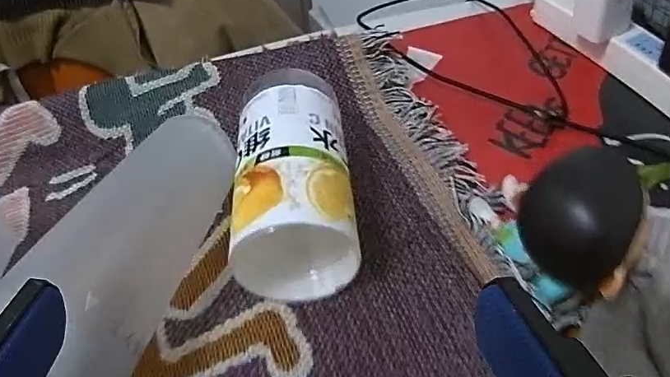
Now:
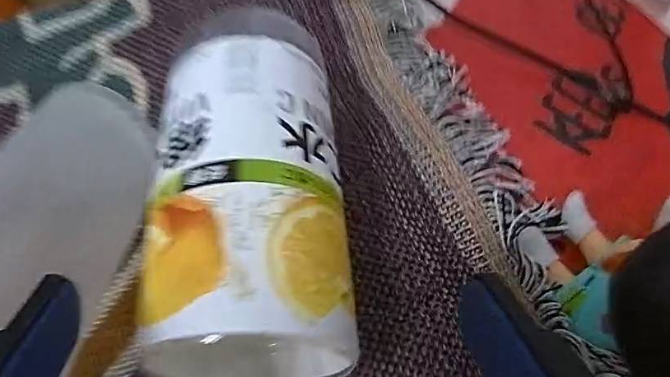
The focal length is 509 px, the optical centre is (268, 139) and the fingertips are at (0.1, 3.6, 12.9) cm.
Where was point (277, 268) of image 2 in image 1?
[311, 195]
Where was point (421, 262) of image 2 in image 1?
[404, 223]
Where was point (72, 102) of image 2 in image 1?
[182, 125]
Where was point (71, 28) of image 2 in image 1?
[164, 87]
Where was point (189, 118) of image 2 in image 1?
[257, 129]
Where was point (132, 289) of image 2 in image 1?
[219, 243]
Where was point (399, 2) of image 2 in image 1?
[392, 66]
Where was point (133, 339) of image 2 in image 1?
[219, 274]
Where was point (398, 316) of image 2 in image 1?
[390, 254]
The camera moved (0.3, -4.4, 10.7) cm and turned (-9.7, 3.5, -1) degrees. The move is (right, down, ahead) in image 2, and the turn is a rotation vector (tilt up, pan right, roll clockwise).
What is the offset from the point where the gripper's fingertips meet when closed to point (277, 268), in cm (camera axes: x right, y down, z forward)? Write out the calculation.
In image 1: (311, 195)
Lens distortion: small
With the camera's turn undone = (311, 195) rotated by (9.7, -3.5, 1) degrees = (279, 109)
Shift in y = 109 - 268 = -159 px
Pixels from centre = 109 - 139 = -30 px
Depth = (focal length * move down - pixels from centre * move ahead) / shift = (509 * (-4.4) - (-30) * 10.7) / (-159) = (-2239.6 - (-321)) / (-159) = -1918.6 / (-159) = 12.1 cm
Right of the camera = (x - centre x) * depth / focal length = (277 - 268) * 12.1 / 509 = 0.2 cm
Down from the camera = (y - centre y) * depth / focal length = (268 - 139) * 12.1 / 509 = 3.1 cm
Offset = (right, down, depth) - fingertips = (0.2, 3.1, 12.1) - (0.1, 3.6, 12.9) = (0.1, -0.5, -0.8) cm
Between the fingers? yes
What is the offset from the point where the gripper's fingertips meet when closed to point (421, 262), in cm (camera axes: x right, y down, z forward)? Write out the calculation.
In image 1: (404, 223)
Lens distortion: small
With the camera's turn undone = (404, 223) rotated by (9.7, -3.5, 1) degrees = (369, 138)
Shift in y = 138 - 262 = -124 px
Pixels from centre = 138 - 139 = -1 px
Depth = (focal length * move down - pixels from centre * move ahead) / shift = (509 * (-4.4) - (-1) * 10.7) / (-124) = (-2239.6 - (-10.7)) / (-124) = -2228.9 / (-124) = 18.0 cm
Right of the camera ≈ 5.7 cm
Down from the camera ≈ 4.6 cm
Offset = (right, down, depth) - fingertips = (5.7, 4.6, 18.0) - (0.1, 3.6, 12.9) = (5.6, 1.0, 5.1) cm
Between the fingers? no
